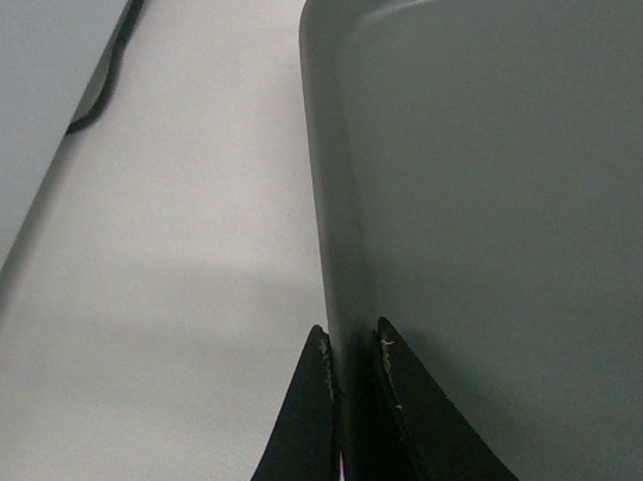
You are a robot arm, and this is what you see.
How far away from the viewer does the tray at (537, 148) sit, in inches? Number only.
4.9
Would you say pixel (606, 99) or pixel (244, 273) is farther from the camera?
pixel (244, 273)
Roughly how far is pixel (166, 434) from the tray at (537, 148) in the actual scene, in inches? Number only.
4.6
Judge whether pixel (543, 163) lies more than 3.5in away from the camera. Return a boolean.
True
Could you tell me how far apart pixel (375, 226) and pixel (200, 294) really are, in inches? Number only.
2.8
